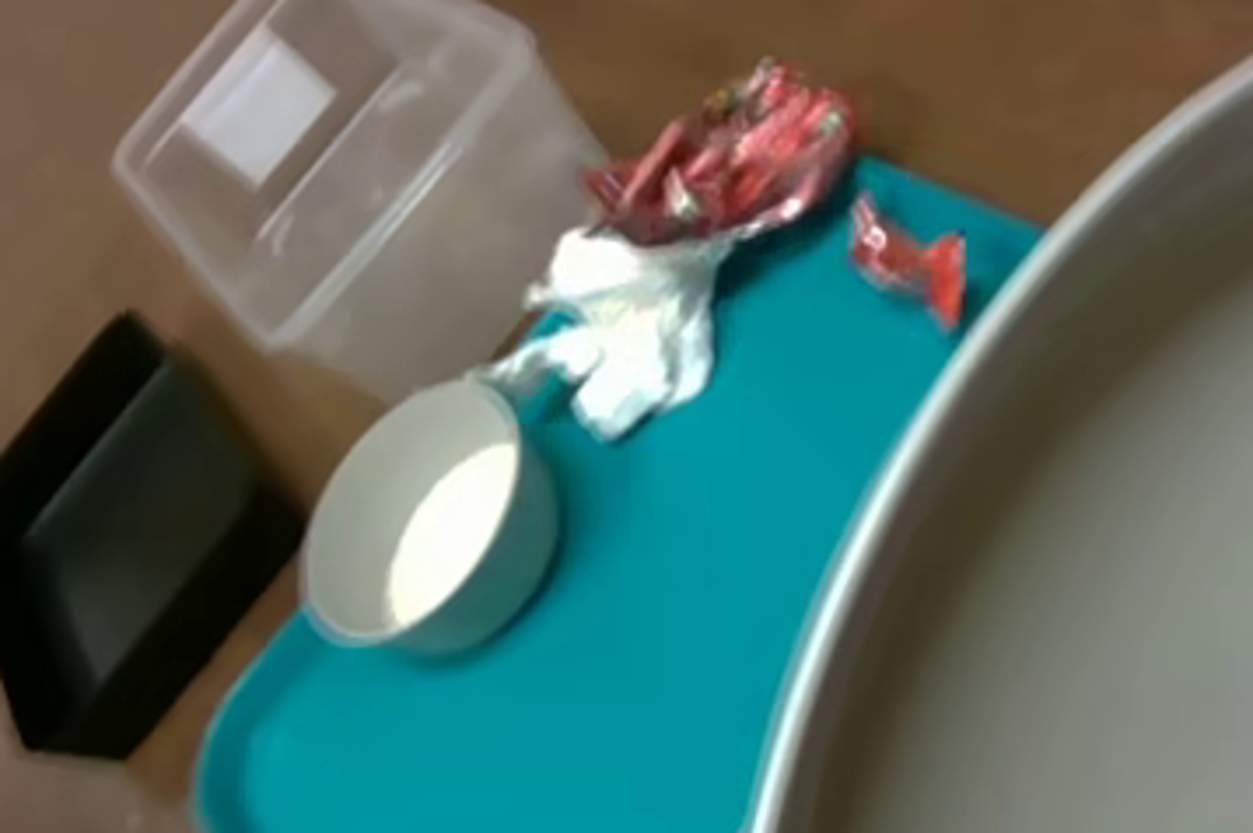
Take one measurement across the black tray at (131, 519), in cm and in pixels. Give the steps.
Physical size ≈ 19.0 cm
Opposite edges: (3, 680), (221, 415)
Size in the image = √((221 - 3)² + (680 - 415)²) = 343 px
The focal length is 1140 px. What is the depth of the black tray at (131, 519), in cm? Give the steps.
Depth = focal length · physical size / size in the image = 1140 · 19.0 / 343 = 63.1 cm
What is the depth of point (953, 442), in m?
0.104
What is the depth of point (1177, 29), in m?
0.446
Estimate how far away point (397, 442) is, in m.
0.515
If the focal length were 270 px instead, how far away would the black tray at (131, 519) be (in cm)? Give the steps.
Depth = focal length · physical size / size in the image = 270 · 19.0 / 343 = 15.0 cm
